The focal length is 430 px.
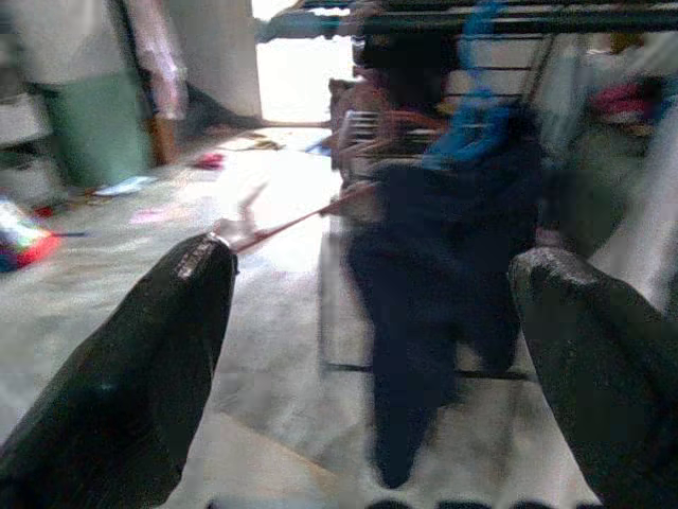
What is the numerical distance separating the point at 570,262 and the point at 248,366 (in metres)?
1.081

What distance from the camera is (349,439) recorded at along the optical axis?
0.915 metres

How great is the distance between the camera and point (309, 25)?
1.204 ft

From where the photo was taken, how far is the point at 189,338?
0.073 meters

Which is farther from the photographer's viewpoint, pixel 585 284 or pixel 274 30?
pixel 274 30

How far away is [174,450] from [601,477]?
0.072m

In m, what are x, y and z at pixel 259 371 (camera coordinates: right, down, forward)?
(-0.206, 0.301, 1.075)

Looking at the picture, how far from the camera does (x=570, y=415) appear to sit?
80 mm

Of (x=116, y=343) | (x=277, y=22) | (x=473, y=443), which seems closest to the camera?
(x=116, y=343)

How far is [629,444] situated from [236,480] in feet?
3.021

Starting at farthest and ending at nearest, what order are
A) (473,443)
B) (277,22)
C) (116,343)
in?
1. (473,443)
2. (277,22)
3. (116,343)

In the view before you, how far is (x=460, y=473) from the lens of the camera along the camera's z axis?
0.850 m

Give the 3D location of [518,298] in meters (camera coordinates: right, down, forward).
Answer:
(0.042, 0.011, 0.101)

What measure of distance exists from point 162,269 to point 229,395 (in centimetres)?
102.0

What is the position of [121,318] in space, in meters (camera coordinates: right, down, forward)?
(-0.034, 0.010, 0.066)

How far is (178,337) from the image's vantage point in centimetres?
6.9

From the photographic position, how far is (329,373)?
1.065 m

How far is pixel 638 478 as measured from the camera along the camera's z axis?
6.5 cm

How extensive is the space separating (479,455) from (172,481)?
37.20 inches

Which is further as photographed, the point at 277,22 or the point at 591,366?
the point at 277,22

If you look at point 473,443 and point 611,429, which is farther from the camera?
point 473,443

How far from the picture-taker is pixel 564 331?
3.14 inches

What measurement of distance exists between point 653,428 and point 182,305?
0.242ft
